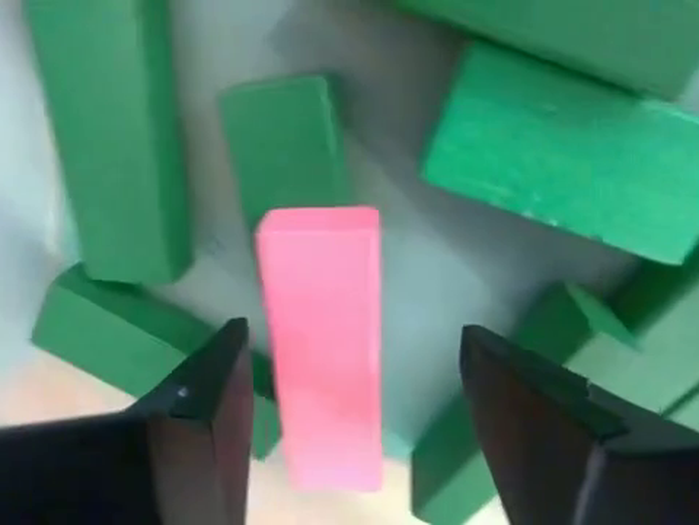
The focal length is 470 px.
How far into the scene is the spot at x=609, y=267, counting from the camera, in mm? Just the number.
123
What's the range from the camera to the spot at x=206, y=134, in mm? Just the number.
119
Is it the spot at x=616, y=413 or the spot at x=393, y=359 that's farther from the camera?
spot at x=393, y=359
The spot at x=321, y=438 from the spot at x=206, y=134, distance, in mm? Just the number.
80
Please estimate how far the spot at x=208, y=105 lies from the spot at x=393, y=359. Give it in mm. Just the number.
87
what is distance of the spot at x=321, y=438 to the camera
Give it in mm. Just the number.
114
